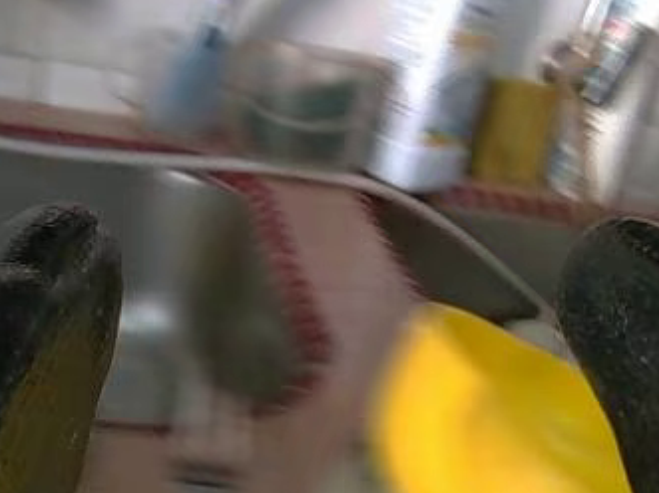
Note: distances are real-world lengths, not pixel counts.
What distance separates point (506, 116) from point (285, 301)? Round it. Answer in a sentence. Answer: My estimate is 35 centimeters.
What distance separates point (206, 78) from point (598, 24)? Round it. Answer in a sentence. Answer: My estimate is 34 centimeters.
What distance separates point (612, 289) from point (26, 436)? Round it. Answer in a sentence. Answer: My estimate is 6 centimeters.
What distance is point (26, 436) from the camera at? Round it. Tell me briefly. Answer: Depth: 7 centimeters.
How far away from the viewer does point (6, 382) sit? Round it. Tell me briefly. Answer: Approximately 6 centimeters.
Point (506, 116) is less than 50 centimeters from camera, true? Answer: No
Camera-to-point (285, 301) range? Round it. Answer in a sentence. Answer: I'd say 45 centimeters.
what depth is point (598, 24) at
Round it. Answer in a sentence. Answer: It's about 69 centimeters away.
